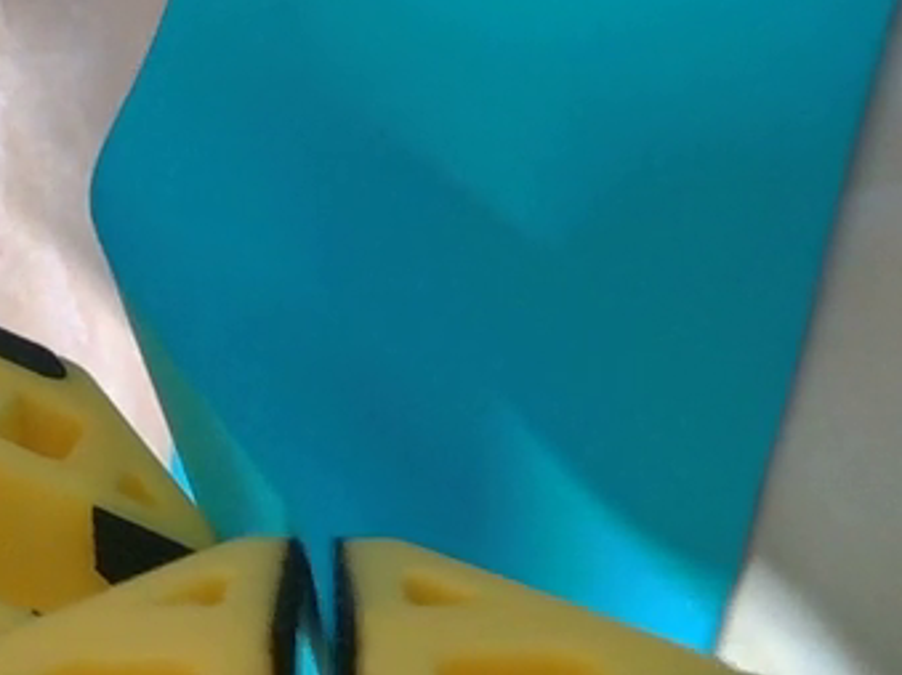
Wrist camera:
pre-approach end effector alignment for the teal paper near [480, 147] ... 0.018 meters to the right and 0.028 meters up.
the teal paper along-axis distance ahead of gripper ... 0.035 meters.
